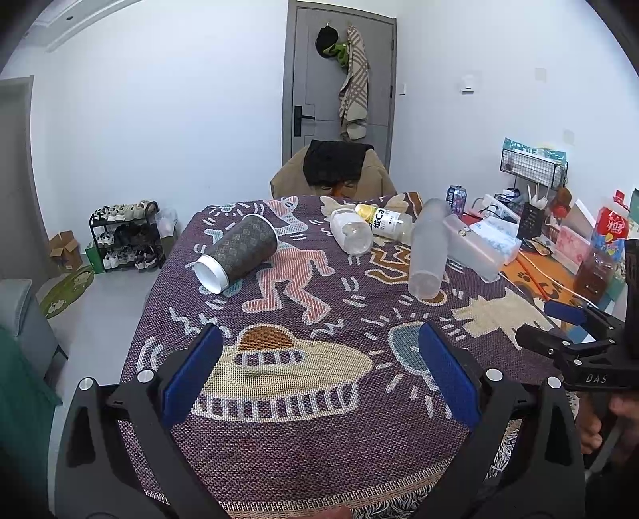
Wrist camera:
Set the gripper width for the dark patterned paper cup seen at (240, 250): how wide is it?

71 millimeters

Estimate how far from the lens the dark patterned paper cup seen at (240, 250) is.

361 millimeters

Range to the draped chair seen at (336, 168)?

1093 millimeters

